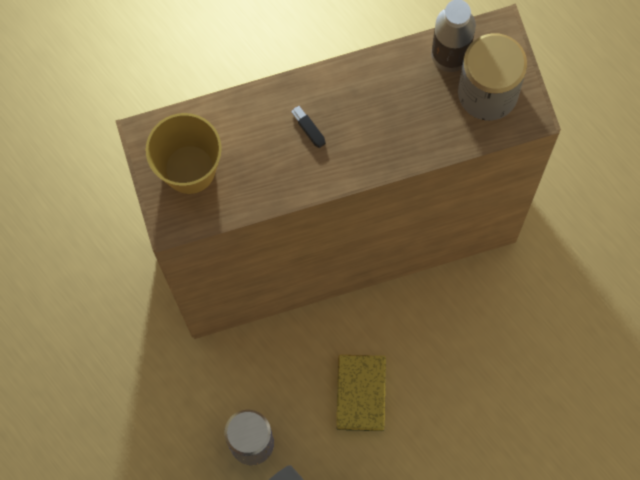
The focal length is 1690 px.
Q1. Distance of the cup @ 184,152 from the lens, in cm? Tell me briefly.
A1. The image puts the cup @ 184,152 at a depth of 206cm.

Q2. Distance of the spot at pixel 431,45 from the lens, in cm? Answer in a sentence.
A2. The image puts the spot at pixel 431,45 at a depth of 210cm.

Q3. Distance of the plug @ 309,127 from the lens, in cm? Tell me briefly.
A3. The image puts the plug @ 309,127 at a depth of 206cm.

Q4. Distance of the can @ 492,76 from the lens, in cm? Tell me briefly.
A4. The image puts the can @ 492,76 at a depth of 197cm.

